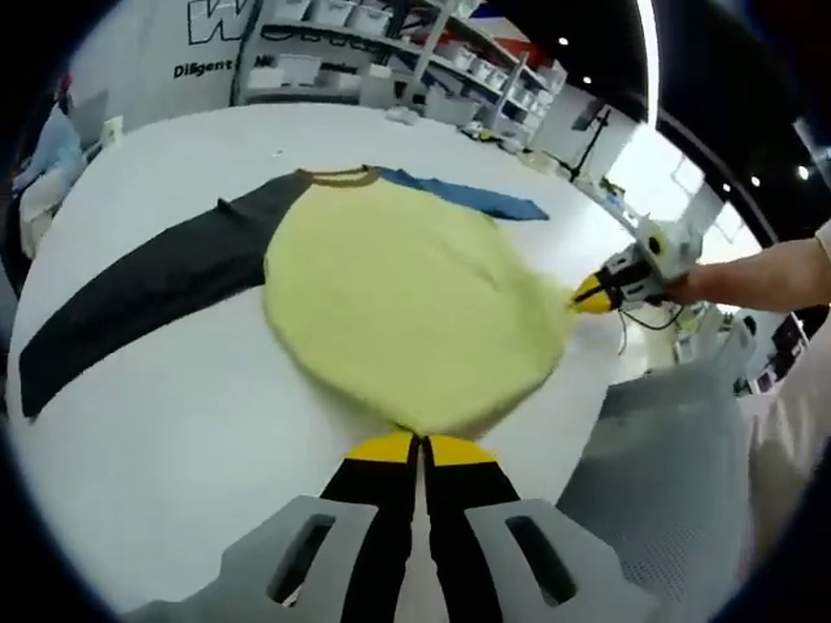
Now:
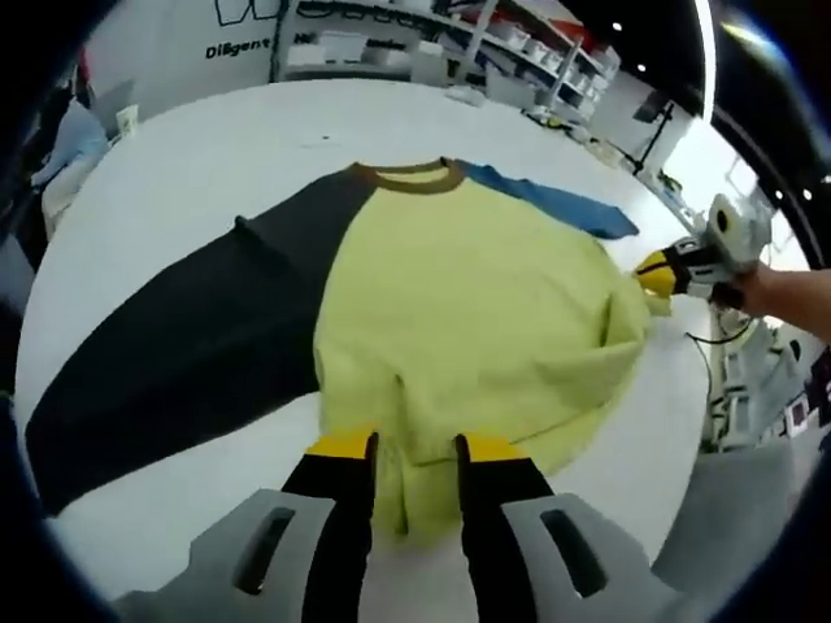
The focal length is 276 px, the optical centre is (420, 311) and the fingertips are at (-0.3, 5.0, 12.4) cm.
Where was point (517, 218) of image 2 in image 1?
[422, 205]
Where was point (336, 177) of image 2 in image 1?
[284, 178]
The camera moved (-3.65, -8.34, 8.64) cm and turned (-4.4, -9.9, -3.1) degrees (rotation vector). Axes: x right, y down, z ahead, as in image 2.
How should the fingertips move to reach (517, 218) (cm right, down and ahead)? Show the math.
Same point in image 1: (422, 205)
Lens distortion: too large to triangulate
Depth by eye: about 27.4 cm
Right of the camera: about 10.4 cm
Down from the camera: about -10.0 cm
Offset = (right, down, depth) - fingertips = (10.4, -10.0, 27.4) - (-0.3, 5.0, 12.4) = (10.7, -15.0, 15.0) cm
Between the fingers? no
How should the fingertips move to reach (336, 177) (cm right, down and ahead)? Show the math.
Same point in image 1: (284, 178)
Lens distortion: too large to triangulate
Depth by eye: about 23.4 cm
Right of the camera: about -8.1 cm
Down from the camera: about -12.8 cm
Offset = (right, down, depth) - fingertips = (-8.1, -12.8, 23.4) - (-0.3, 5.0, 12.4) = (-7.8, -17.8, 11.0) cm
Between the fingers? no
